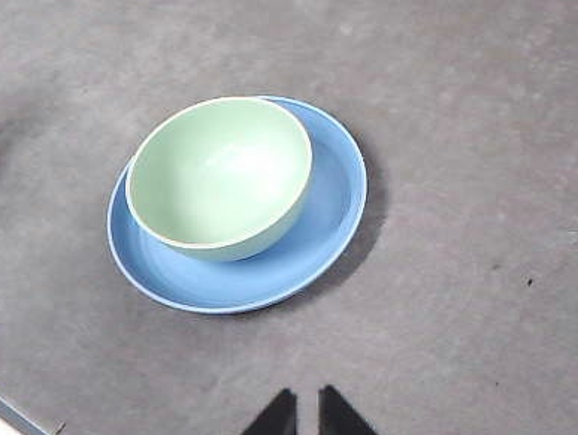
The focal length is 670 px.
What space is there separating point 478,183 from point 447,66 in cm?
12.6

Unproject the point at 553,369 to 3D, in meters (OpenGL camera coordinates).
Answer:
(0.164, -0.094, -0.411)

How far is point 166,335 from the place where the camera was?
1.572ft

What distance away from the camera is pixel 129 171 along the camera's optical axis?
1.622ft

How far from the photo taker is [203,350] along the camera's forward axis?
18.32 inches

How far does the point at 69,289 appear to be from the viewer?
519 mm

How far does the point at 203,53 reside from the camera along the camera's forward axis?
642 millimetres

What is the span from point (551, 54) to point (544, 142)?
9.5 centimetres

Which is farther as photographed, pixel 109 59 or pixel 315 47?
pixel 109 59

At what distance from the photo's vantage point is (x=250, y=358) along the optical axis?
45.5 cm

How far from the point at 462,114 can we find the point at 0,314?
39.1cm

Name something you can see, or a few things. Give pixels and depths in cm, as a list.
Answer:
- plate (330,214): 49.9 cm

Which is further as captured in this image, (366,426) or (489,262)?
(489,262)

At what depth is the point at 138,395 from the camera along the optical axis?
457 millimetres

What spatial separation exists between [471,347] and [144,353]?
225mm

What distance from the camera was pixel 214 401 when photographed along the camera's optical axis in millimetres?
442

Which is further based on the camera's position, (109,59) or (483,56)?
(109,59)

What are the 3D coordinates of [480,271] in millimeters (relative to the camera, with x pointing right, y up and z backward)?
(131, -37, -458)
